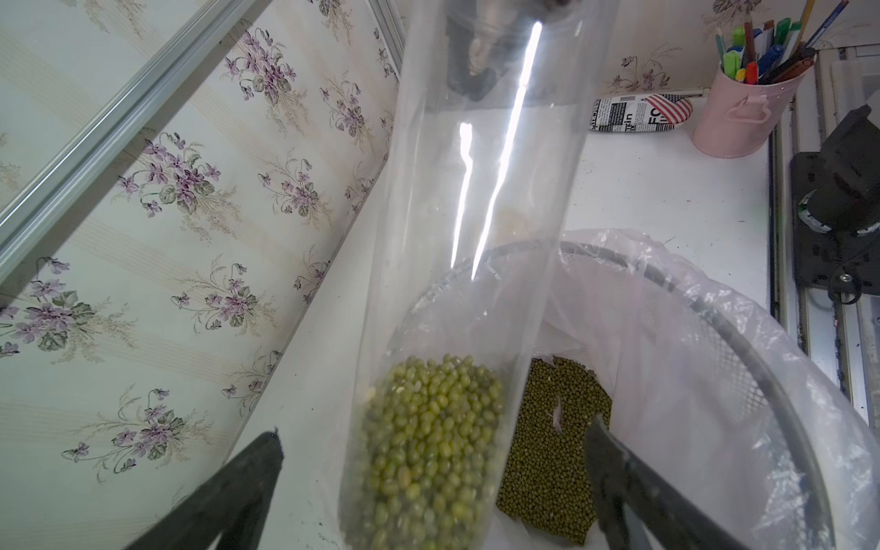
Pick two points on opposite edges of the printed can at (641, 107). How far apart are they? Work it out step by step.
Physical size ≈ 6.3 cm
Opposite edges: (641, 94), (642, 132)
Size in pixels = √((642 − 641)² + (132 − 94)²) = 38 px
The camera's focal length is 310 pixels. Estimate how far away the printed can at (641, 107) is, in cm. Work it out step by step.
Depth = focal length × physical size ÷ size in pixels = 310 × 6.3 ÷ 38 = 51.4 cm
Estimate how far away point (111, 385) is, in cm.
42.3
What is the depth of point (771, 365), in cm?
14.7
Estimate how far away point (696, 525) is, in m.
0.061
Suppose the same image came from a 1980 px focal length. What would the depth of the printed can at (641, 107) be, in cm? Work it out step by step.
Depth = focal length × physical size ÷ size in pixels = 1980 × 6.3 ÷ 38 = 328.3 cm
